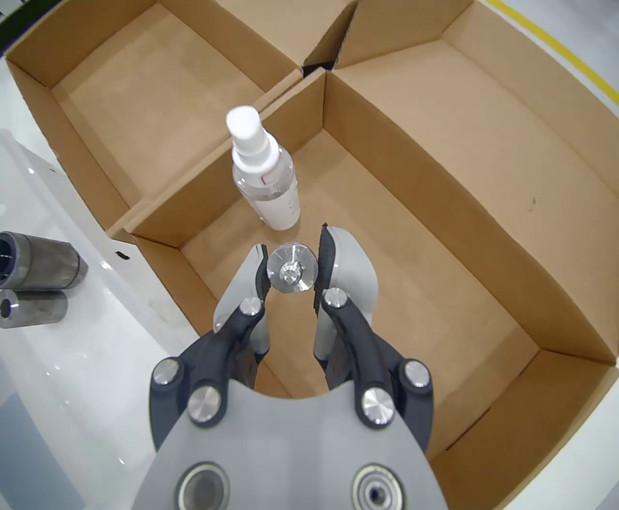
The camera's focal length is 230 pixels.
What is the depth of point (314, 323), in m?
0.22
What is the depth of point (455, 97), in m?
0.21
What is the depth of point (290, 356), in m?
0.21
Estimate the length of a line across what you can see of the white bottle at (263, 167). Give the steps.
Physical span ≈ 3.6 cm
Edges: (233, 174), (291, 161)
Span in the image = √((291 − 233)² + (174 − 161)²) = 59 px
